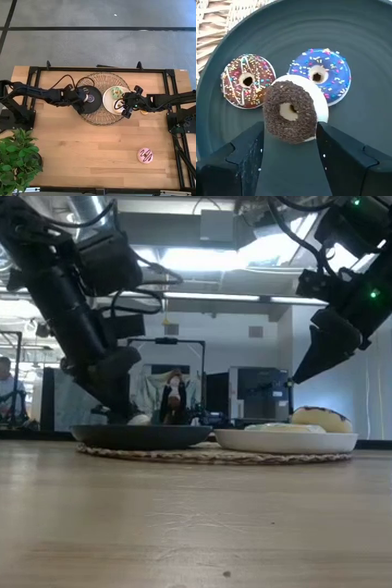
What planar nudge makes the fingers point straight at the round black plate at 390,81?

8.6 cm to the right / 2.1 cm up

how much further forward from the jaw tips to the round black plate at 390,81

4.2 cm

